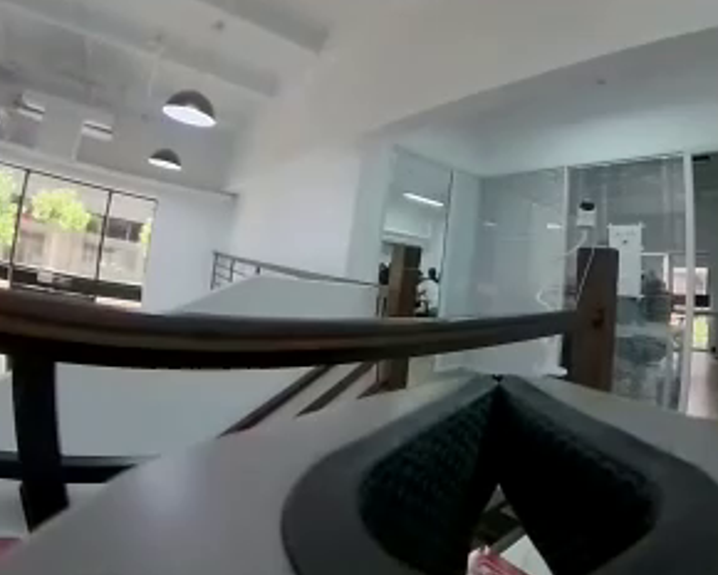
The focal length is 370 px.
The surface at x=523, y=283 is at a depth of 3.76 m.
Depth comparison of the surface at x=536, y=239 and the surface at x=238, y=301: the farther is the surface at x=536, y=239.
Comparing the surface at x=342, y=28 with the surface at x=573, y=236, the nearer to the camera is the surface at x=573, y=236.
